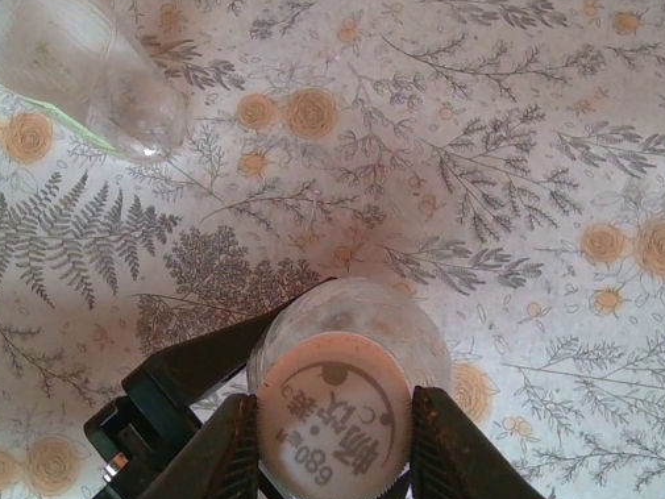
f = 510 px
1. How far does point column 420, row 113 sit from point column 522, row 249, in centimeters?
Around 11.8 cm.
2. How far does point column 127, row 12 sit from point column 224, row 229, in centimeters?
Around 18.9 cm.
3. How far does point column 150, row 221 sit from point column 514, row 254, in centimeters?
Around 25.6 cm.
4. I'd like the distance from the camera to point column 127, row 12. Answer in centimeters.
About 38.8 cm.
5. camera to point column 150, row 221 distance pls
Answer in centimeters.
Its depth is about 36.6 cm.
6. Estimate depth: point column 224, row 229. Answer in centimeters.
Roughly 36.3 cm from the viewpoint.
